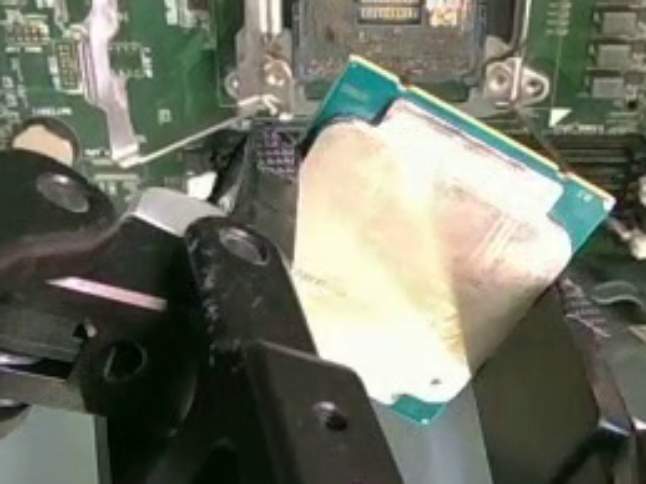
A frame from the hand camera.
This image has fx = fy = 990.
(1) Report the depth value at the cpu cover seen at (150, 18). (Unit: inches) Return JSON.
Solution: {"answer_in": 12.3}
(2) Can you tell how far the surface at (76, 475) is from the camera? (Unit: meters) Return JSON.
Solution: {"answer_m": 0.254}
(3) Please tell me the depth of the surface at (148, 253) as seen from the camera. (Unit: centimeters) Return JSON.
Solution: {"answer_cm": 11.5}
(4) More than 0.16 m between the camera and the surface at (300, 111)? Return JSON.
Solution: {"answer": true}
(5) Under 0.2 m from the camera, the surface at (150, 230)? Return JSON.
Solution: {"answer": true}
